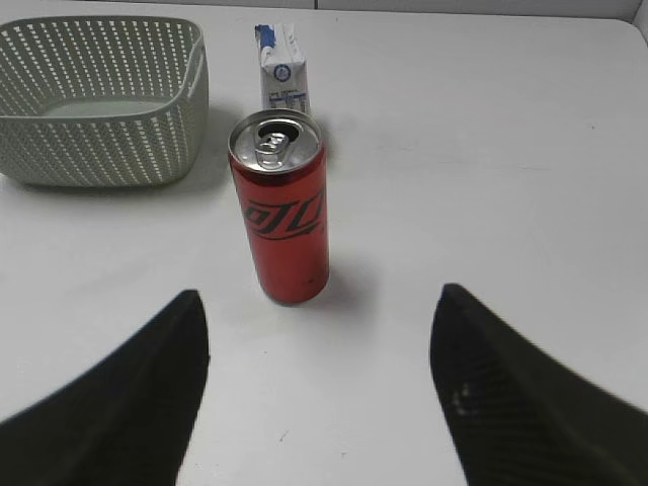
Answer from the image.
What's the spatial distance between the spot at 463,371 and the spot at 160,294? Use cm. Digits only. 31.6
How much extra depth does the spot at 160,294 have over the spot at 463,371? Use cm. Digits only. 27.6
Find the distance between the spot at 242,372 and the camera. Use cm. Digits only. 33.3
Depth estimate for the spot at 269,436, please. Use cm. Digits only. 30.6
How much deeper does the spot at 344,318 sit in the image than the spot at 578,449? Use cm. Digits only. 29.5
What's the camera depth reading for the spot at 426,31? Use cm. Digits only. 63.4
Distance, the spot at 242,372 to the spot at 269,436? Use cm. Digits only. 4.7
